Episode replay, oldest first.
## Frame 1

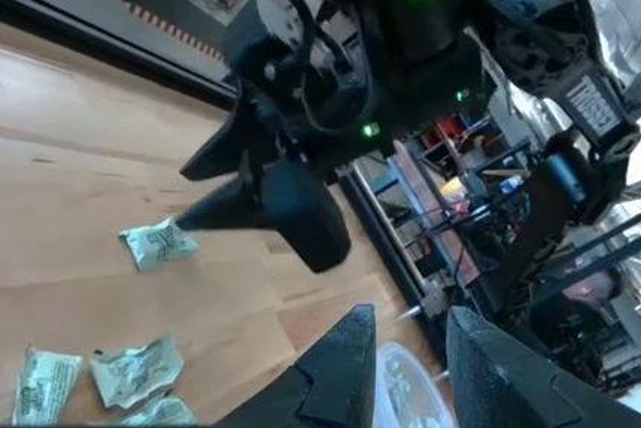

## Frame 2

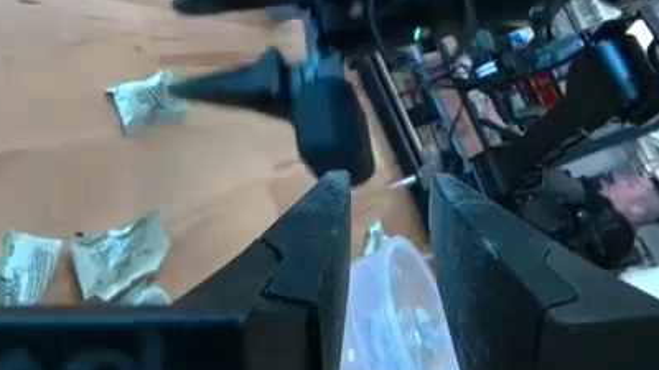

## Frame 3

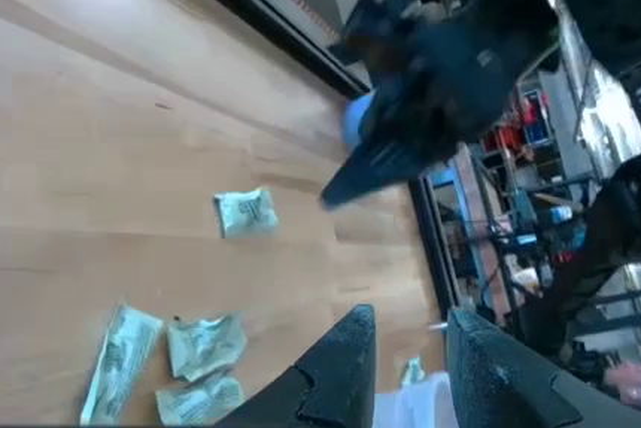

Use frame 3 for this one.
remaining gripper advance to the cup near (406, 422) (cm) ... 15.1
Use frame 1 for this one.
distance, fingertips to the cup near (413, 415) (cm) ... 28.0
